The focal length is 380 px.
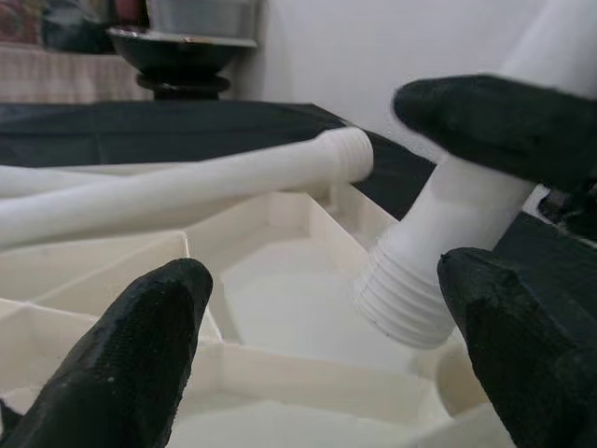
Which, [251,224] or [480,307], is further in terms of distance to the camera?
[251,224]

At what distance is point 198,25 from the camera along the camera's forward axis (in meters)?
0.975

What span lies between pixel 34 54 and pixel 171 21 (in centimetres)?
50.7

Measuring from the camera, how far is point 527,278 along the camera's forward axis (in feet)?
0.247

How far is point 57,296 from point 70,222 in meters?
0.056

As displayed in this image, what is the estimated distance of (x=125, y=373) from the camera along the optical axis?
61 millimetres

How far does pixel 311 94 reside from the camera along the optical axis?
0.880m

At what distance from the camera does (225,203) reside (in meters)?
0.285

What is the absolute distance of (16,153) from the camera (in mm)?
397

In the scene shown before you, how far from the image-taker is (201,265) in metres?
0.099

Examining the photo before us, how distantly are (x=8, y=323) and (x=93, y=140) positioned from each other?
36.7 cm

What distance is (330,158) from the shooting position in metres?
0.319

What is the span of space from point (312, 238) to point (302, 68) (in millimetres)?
698

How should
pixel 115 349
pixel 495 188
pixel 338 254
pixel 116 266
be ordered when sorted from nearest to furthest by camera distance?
pixel 115 349
pixel 495 188
pixel 116 266
pixel 338 254

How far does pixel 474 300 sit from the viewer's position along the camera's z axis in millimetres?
82

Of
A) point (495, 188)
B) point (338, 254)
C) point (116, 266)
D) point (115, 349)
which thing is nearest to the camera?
point (115, 349)

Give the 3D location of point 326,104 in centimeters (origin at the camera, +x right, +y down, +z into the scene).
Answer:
(5.5, -26.7, 83.4)

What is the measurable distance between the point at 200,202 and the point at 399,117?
0.157 m

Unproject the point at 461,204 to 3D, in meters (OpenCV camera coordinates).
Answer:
(0.066, -0.008, 0.155)

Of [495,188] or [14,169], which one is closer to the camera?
[495,188]

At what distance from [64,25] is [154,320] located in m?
1.402

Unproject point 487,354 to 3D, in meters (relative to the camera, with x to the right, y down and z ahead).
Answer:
(0.038, 0.026, 0.077)

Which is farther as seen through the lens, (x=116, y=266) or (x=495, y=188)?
(x=116, y=266)
